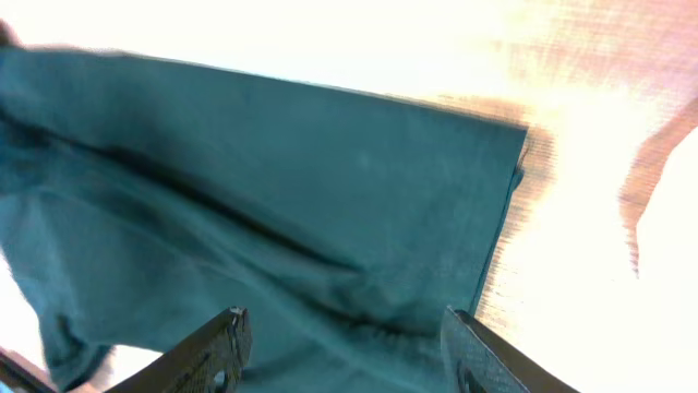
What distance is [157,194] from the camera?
30.7 cm

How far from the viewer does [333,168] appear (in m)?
0.246

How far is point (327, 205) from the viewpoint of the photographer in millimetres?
252

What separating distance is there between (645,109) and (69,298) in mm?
504

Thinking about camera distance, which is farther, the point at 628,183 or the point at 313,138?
the point at 313,138

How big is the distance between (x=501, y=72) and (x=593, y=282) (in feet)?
0.418

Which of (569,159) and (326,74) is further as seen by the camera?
(326,74)

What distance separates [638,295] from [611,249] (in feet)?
0.091

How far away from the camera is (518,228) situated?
0.675 feet

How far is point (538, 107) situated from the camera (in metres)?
0.192

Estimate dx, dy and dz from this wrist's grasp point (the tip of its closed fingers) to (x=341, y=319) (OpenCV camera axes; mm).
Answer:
(-2, 50, 148)

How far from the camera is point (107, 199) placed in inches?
13.40

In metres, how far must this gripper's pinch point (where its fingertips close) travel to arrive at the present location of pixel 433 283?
0.148

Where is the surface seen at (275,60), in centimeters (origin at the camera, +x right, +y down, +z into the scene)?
(-5.0, -9.6, 25.2)

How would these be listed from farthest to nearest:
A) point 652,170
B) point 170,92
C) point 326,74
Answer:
point 170,92
point 326,74
point 652,170

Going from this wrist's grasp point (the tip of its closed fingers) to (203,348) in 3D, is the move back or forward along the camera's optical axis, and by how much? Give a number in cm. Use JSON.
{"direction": "back", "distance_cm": 2.8}

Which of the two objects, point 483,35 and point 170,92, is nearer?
point 483,35

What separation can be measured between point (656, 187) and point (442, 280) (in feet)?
0.400

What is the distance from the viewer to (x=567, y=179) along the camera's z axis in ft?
0.630

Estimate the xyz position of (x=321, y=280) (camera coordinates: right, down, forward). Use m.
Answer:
(-0.018, 0.061, 0.255)

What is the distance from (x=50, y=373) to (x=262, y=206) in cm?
35.1

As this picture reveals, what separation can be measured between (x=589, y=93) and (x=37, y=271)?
1.764ft

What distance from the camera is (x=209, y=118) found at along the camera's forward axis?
0.282 m

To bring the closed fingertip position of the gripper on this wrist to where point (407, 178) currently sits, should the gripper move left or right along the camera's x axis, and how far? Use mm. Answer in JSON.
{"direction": "right", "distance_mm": 39}

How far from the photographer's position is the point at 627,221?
0.184 meters

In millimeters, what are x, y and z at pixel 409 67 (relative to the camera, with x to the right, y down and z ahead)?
(39, -78, 216)

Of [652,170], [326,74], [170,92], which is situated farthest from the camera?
[170,92]
